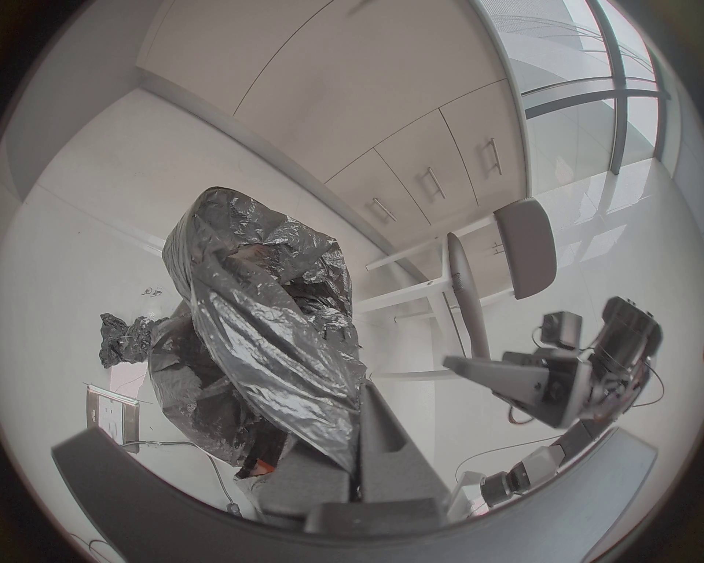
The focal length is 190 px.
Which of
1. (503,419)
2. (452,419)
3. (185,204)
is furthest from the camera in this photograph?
(452,419)

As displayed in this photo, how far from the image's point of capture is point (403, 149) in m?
0.50

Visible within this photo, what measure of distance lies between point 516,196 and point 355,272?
77.1cm

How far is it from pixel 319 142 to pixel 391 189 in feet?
0.99

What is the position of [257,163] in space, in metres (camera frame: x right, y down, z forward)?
(-0.335, -0.417, 0.560)

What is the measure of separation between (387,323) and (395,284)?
0.922ft

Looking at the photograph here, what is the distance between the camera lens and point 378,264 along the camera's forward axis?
883mm

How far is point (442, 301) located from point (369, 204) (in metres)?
0.49

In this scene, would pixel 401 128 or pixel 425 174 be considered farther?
pixel 425 174

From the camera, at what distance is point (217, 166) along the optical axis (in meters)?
0.44

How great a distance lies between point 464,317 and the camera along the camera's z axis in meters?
0.39

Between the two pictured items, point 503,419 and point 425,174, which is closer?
point 425,174

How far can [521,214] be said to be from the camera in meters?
0.49

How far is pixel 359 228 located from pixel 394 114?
1.871ft

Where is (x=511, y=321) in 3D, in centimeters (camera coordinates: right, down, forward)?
(105.3, 26.6, 100.8)

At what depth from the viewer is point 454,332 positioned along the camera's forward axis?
44.0 cm

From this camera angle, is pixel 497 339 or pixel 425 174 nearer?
pixel 425 174

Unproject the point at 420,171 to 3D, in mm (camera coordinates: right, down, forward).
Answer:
(229, -373, 564)

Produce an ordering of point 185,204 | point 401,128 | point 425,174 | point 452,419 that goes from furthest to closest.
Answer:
point 452,419
point 425,174
point 401,128
point 185,204

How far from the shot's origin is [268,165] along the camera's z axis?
595mm

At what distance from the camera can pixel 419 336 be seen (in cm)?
120.2

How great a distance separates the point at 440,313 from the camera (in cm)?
43.8

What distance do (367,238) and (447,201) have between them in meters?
0.46
